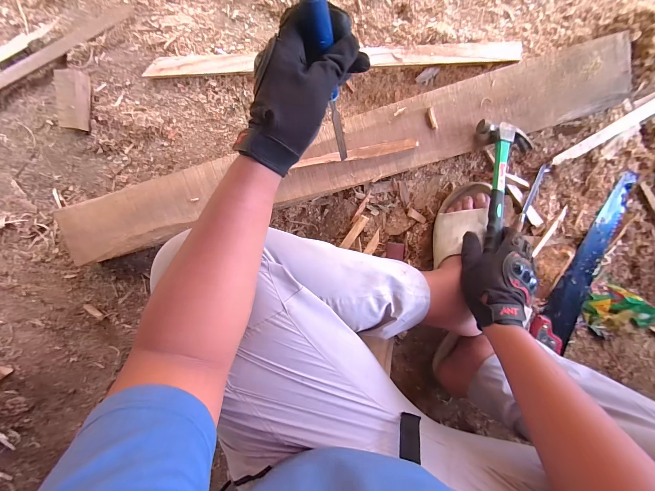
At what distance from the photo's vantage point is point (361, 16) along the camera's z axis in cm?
54.3

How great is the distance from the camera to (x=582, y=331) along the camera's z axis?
1.953 feet

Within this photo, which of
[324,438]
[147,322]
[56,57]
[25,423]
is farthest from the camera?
[25,423]

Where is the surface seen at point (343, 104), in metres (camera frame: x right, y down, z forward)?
(0.034, -0.292, 0.572)

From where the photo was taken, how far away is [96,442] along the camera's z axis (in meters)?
0.19

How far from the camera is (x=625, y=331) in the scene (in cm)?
59.2

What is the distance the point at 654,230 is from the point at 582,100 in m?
0.31

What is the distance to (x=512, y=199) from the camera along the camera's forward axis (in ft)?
1.81

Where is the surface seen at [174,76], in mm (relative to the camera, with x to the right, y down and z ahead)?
(-301, -332, 543)

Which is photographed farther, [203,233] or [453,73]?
[453,73]

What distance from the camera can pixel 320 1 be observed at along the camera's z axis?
0.24 meters

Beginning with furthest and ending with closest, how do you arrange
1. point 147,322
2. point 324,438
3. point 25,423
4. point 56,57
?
point 25,423 > point 56,57 > point 324,438 > point 147,322

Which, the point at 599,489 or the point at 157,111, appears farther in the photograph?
the point at 157,111

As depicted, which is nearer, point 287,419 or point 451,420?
point 287,419

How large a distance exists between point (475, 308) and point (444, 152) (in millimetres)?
281

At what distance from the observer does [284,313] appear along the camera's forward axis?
1.121 ft

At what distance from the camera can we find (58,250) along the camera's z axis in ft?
1.94

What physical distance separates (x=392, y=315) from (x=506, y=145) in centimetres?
35.6

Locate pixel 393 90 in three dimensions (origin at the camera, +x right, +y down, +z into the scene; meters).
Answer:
(0.133, -0.314, 0.559)

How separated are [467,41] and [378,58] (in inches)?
7.04

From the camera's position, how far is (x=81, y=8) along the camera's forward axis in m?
0.53

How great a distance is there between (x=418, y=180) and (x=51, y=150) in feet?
2.45

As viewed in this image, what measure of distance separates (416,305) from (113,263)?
61.4 centimetres
